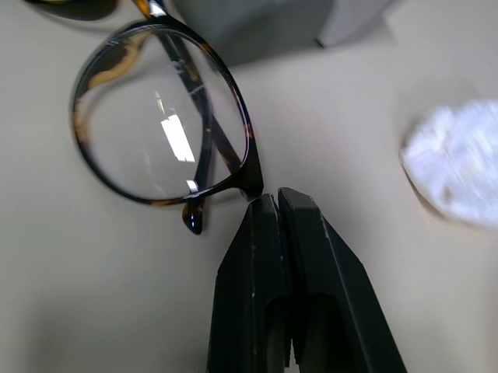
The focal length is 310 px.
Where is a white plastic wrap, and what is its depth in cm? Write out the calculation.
Position in the image: (450, 153)
Endpoints: (449, 107), (449, 216)
Span in the image = 216 − 107 = 109 px
Actual span ≈ 5.7 cm
Distance = focal length × actual span ÷ span in the image = 310 × 5.7 ÷ 109 = 16.2 cm
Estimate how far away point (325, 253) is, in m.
0.064
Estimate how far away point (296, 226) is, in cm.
7.0
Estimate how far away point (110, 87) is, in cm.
11.3
